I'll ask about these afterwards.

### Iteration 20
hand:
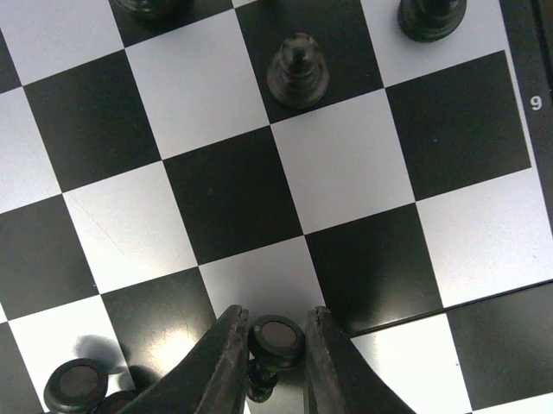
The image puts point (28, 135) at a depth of 9.5 cm.
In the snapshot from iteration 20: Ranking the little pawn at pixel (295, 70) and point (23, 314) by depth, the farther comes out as point (23, 314).

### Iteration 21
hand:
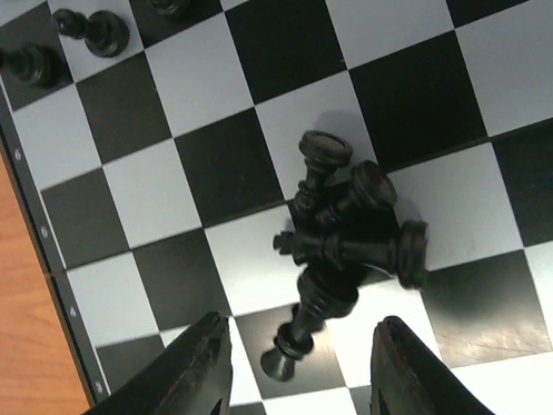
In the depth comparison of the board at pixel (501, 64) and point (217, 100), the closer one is the board at pixel (501, 64).
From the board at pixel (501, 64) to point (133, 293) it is 14.4 cm.
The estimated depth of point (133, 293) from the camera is 16.6 cm.
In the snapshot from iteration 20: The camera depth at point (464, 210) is 9.1 cm.
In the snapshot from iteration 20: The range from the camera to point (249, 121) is 9.1 cm.
